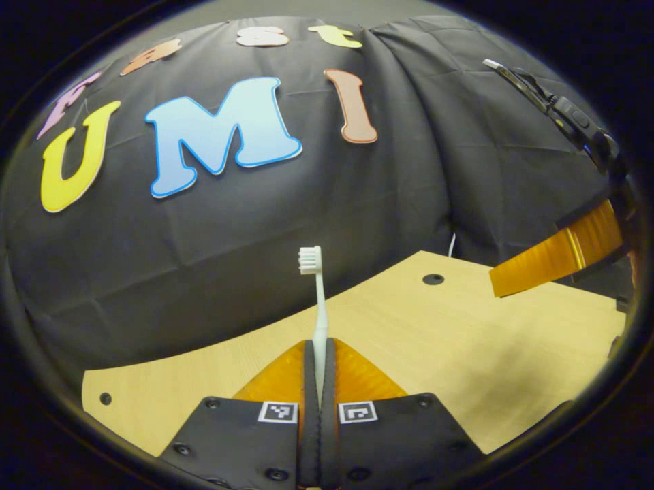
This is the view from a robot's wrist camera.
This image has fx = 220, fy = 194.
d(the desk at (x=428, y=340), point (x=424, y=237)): 56 centimeters
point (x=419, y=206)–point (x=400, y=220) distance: 13 centimeters
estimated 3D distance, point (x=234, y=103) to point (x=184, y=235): 45 centimeters
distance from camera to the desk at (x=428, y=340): 35 centimeters
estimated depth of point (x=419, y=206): 78 centimeters
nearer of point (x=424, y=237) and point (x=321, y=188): point (x=321, y=188)
